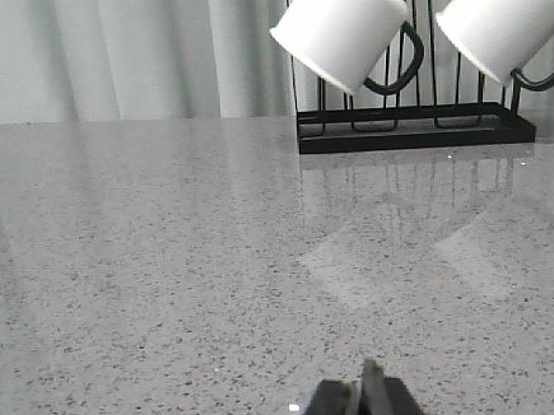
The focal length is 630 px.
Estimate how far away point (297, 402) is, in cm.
24.3
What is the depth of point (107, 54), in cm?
70.5
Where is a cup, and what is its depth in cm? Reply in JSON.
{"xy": [336, 37], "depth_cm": 50.2}
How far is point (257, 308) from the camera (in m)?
0.31
